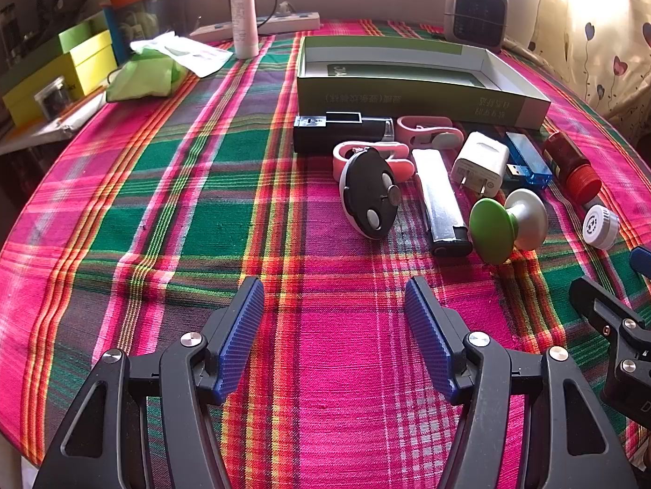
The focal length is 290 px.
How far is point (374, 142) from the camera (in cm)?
17.3
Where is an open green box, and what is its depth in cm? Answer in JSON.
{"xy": [421, 91], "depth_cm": 20.6}
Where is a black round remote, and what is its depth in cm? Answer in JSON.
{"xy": [370, 199], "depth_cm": 13.6}
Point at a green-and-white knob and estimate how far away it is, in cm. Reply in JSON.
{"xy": [508, 225], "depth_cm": 11.2}
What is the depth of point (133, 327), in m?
0.106
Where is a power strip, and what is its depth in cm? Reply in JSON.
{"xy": [268, 28], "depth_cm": 45.3}
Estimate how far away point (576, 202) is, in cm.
15.8
